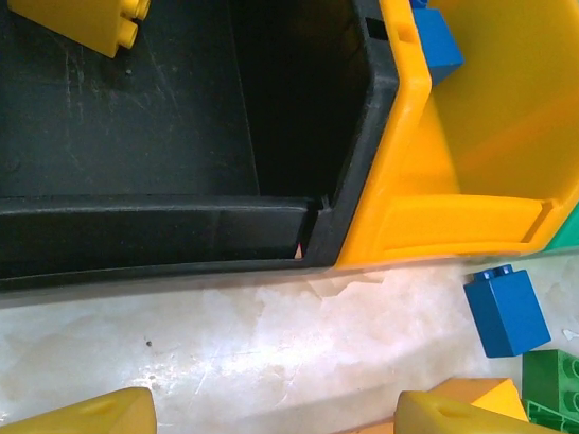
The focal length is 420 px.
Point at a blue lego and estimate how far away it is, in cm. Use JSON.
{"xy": [502, 296], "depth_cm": 20.3}
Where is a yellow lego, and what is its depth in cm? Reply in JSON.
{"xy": [101, 25], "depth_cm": 15.0}
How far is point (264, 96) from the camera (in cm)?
16.7
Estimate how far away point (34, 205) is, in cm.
9.9
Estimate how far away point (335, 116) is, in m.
0.12
